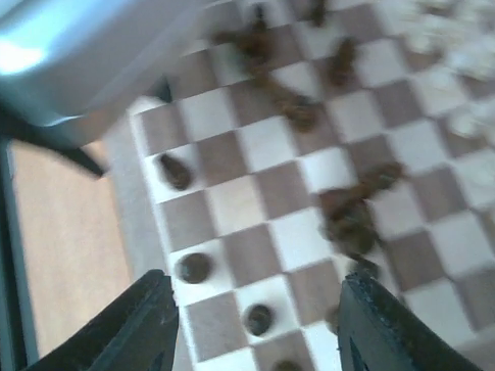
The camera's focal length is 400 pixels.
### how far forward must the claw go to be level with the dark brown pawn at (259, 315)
It's 8.4 centimeters.

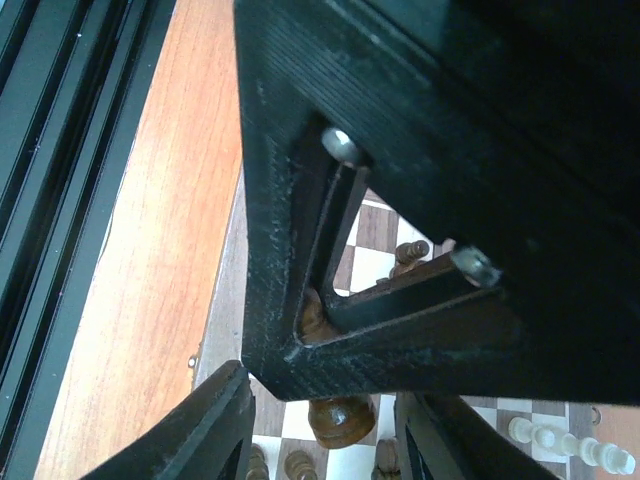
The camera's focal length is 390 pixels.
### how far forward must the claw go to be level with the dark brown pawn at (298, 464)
It's 6.8 centimeters.

